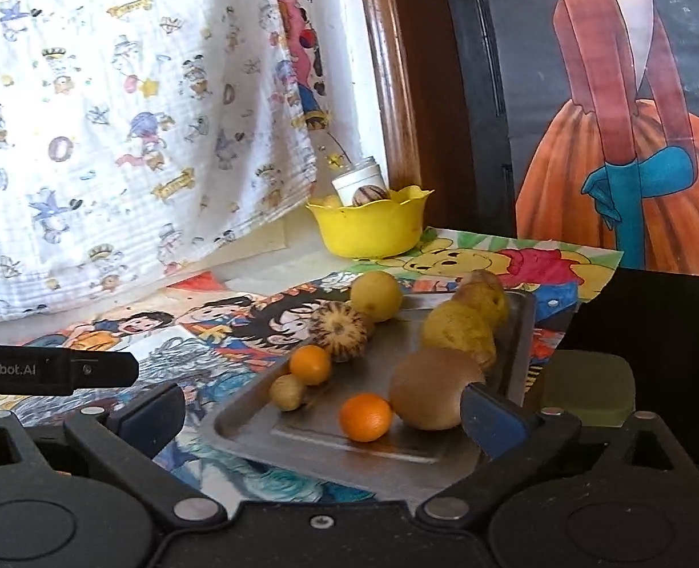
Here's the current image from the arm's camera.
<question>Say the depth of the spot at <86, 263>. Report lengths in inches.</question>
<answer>About 18.7 in.</answer>
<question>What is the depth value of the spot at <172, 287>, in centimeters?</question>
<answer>About 60.9 cm.</answer>
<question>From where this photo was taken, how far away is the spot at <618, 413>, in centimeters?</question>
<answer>About 60.5 cm.</answer>
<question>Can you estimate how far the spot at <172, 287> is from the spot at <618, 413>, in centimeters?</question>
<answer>About 76.2 cm.</answer>
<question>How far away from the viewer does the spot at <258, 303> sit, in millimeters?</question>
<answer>About 556 mm.</answer>
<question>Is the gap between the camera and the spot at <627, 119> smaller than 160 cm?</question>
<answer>Yes.</answer>
